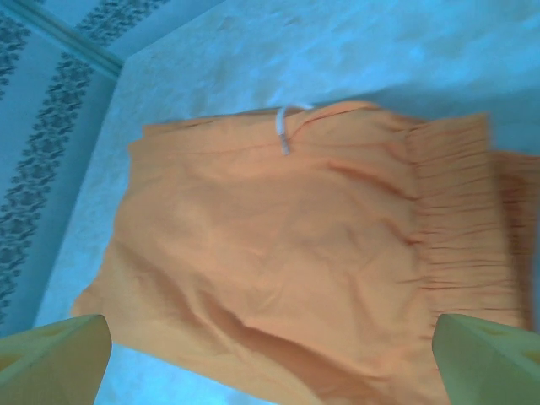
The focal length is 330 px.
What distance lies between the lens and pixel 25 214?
0.674 meters

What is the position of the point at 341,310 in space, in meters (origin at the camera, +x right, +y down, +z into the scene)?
(0.047, 0.069, 0.218)

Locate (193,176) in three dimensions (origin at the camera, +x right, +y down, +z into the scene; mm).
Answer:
(-93, -36, 406)

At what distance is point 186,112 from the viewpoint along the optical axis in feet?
1.663

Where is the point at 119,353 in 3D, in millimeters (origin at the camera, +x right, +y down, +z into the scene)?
(-195, 192, 426)

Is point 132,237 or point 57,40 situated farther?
point 57,40

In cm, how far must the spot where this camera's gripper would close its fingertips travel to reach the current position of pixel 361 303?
13.1

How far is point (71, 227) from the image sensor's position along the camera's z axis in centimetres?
65.7

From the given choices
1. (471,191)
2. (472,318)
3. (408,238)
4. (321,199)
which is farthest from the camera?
(321,199)

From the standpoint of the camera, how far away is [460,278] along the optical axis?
0.174m

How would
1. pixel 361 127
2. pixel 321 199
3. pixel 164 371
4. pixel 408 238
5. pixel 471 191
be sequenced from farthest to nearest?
pixel 164 371 → pixel 321 199 → pixel 361 127 → pixel 408 238 → pixel 471 191

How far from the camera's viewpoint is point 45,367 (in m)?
0.068

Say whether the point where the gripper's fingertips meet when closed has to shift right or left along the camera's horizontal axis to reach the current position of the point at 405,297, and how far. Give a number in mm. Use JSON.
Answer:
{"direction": "right", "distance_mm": 78}

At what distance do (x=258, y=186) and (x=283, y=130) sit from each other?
0.063m

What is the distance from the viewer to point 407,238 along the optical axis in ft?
0.647

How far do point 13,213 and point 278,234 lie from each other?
64.6cm

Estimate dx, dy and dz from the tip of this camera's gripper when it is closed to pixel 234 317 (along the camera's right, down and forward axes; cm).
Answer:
(-3.2, 6.3, 19.9)

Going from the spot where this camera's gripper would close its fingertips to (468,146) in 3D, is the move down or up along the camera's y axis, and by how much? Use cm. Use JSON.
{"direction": "up", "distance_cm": 6.7}

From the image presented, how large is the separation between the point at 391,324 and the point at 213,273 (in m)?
0.187

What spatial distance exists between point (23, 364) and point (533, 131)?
0.914ft

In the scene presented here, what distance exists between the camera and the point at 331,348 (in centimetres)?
22.6

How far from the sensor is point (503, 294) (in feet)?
0.532

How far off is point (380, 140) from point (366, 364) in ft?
0.468

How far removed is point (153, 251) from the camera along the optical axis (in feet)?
1.343

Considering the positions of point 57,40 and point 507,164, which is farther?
point 57,40

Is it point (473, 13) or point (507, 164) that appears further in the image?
point (473, 13)
